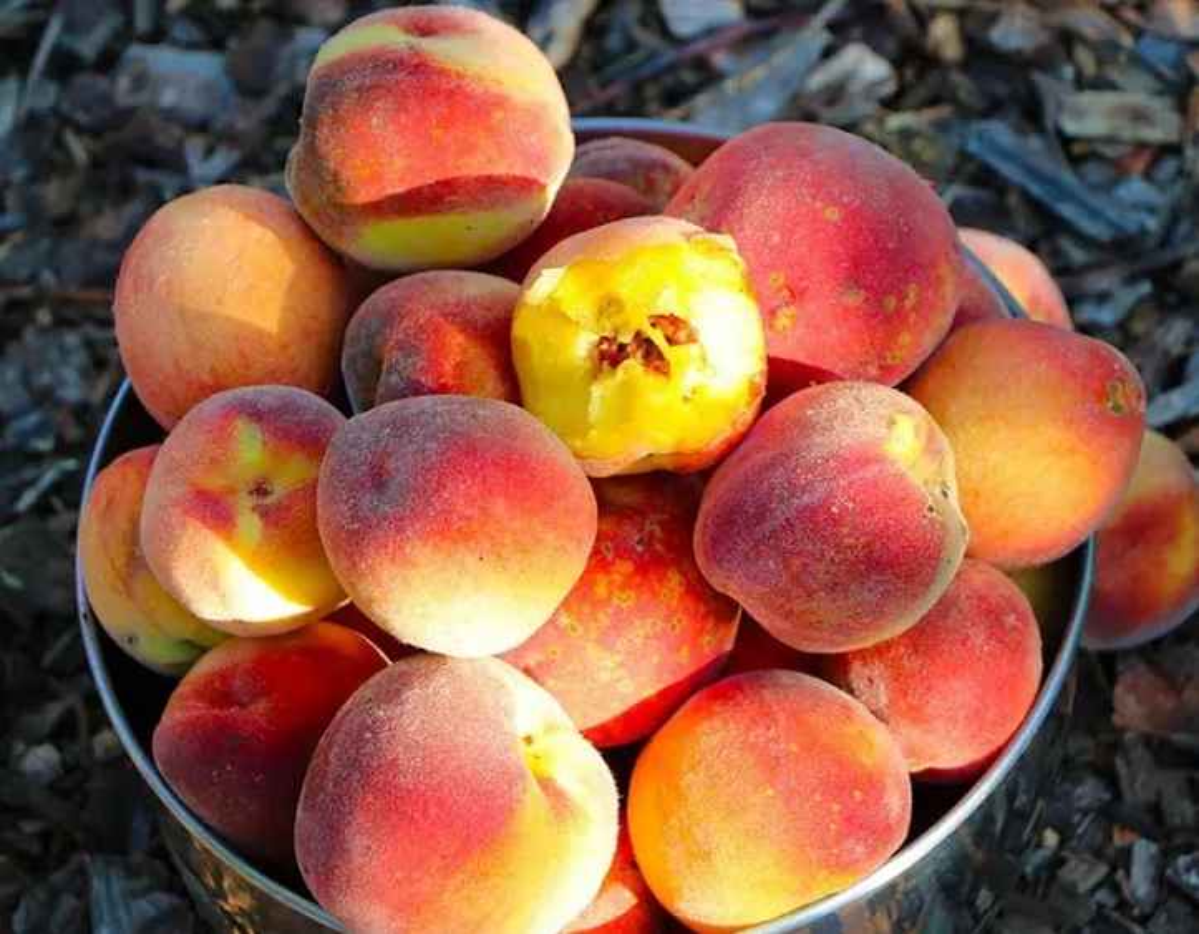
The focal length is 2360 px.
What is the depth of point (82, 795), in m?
0.740
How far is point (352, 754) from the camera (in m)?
0.524
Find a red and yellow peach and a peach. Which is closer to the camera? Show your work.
Red and yellow peach: pixel (455, 521), depth ≈ 52.7 cm
Peach: pixel (833, 246), depth ≈ 58.6 cm
Compare the depths: 52.7 < 58.6
Answer: red and yellow peach
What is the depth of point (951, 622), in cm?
57.7
